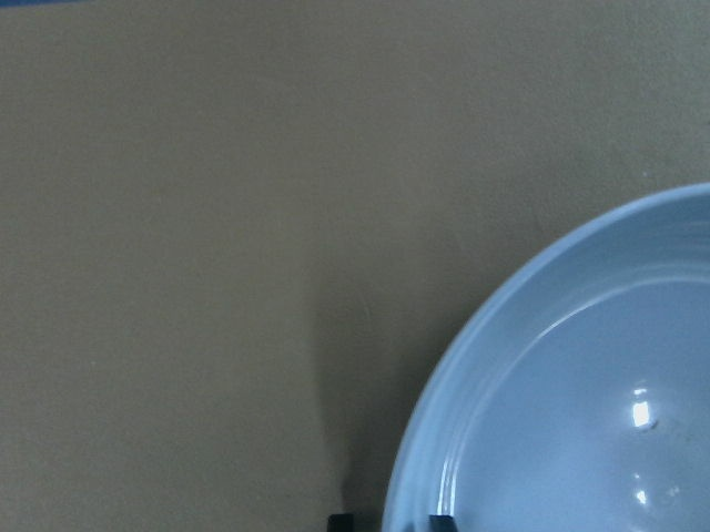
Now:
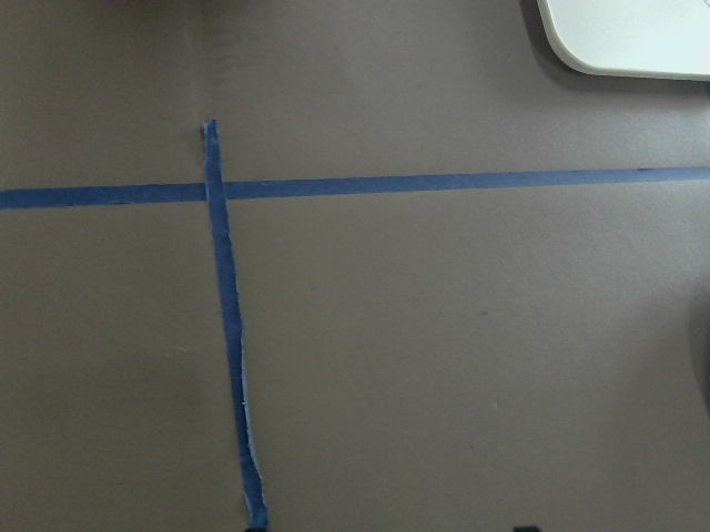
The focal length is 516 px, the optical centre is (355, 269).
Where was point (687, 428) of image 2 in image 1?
out of view
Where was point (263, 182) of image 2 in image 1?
out of view
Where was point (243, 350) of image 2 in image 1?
out of view
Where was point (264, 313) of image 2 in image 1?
out of view
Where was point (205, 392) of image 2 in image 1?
out of view
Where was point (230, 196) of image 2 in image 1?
out of view
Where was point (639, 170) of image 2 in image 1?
out of view
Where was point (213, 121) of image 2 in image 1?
out of view
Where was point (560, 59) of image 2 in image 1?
out of view
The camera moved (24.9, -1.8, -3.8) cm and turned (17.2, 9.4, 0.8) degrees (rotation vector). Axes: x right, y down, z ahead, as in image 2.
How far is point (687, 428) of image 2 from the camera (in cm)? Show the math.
In image 1: out of view, so can't triangulate
Depth by eye ≈ 33.2 cm
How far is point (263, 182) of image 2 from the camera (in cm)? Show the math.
In image 1: out of view, so can't triangulate
Depth by eye ≈ 28.2 cm
